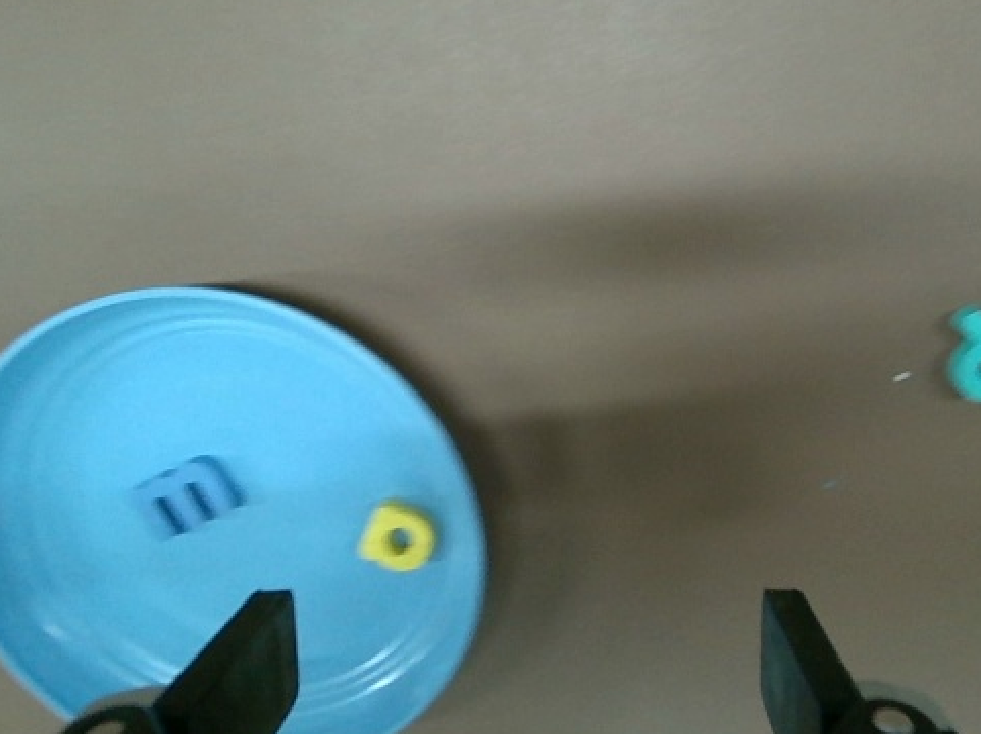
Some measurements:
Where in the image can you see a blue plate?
(x=45, y=425)

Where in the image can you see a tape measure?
Not in frame

